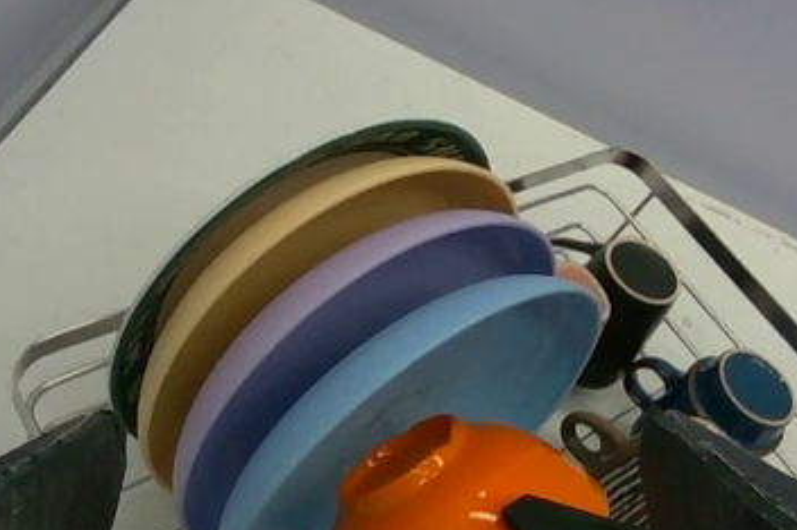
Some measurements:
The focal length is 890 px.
- Between the black mug located at column 630, row 270 and the image centre, which has the larger pixel x-coordinate, the centre or the object?
- the object
- Would a rightward sideways sweep of the gripper, in the camera's view, be the direction that could clip the black mug located at column 630, row 270?
- yes
- Sweeping upward from the bottom border of the picture, would the blue-lined mug located at column 736, row 390 be reached before the black mug located at column 630, row 270?
- yes
